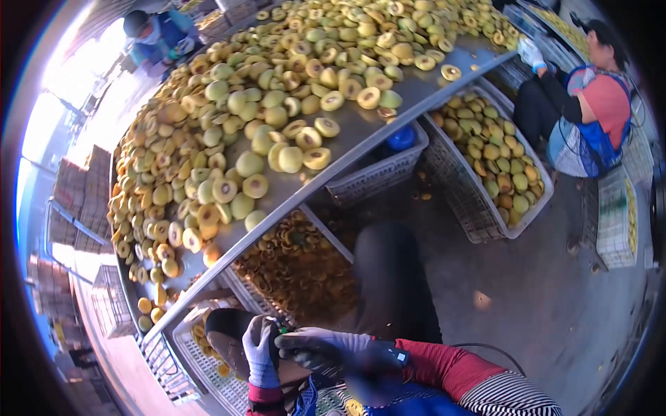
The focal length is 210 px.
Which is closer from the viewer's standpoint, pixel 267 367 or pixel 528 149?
pixel 267 367

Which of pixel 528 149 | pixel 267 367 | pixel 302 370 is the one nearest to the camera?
pixel 267 367

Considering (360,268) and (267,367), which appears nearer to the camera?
(267,367)

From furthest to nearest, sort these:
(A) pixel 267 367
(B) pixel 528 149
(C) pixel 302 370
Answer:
1. (B) pixel 528 149
2. (C) pixel 302 370
3. (A) pixel 267 367

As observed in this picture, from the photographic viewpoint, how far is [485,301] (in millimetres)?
690

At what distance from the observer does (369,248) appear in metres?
0.389

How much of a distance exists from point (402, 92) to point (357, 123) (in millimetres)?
214

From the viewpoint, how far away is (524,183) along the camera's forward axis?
0.525 metres

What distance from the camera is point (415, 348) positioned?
0.965 ft

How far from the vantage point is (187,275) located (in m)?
0.475

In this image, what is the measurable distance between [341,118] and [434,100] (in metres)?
0.252

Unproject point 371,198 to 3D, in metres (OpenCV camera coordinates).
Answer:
(0.112, -0.059, 0.835)

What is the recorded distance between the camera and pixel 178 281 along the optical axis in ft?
1.552

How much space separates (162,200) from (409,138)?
0.819 m

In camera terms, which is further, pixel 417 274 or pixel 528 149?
pixel 528 149

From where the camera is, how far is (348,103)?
1.700ft

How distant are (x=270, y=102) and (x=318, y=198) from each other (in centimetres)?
42.3

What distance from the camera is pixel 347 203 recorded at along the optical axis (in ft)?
2.702

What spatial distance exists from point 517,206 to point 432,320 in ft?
1.599

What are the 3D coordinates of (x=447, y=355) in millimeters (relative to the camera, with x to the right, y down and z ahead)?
(175, 237, 266)

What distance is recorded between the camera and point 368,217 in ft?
2.802

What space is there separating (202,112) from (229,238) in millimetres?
378

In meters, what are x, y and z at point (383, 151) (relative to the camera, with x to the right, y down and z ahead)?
(0.134, -0.205, 0.669)
